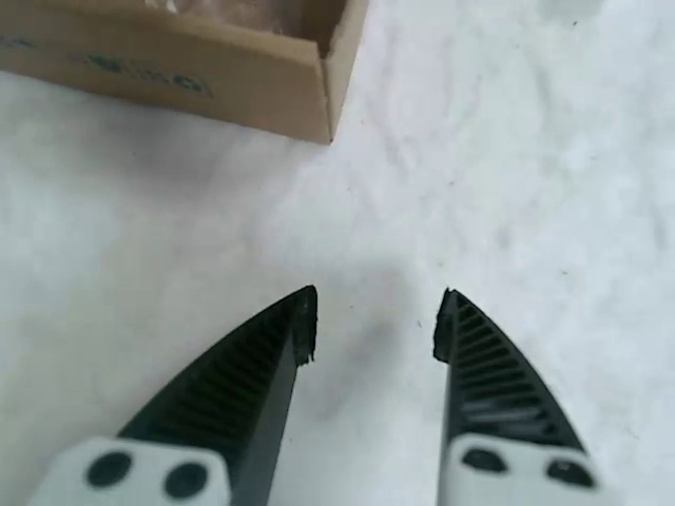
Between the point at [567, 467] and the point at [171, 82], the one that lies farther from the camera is the point at [171, 82].
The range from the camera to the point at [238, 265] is 158 millimetres.
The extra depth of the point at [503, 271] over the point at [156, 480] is 81 millimetres.
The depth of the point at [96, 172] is 165 millimetres.
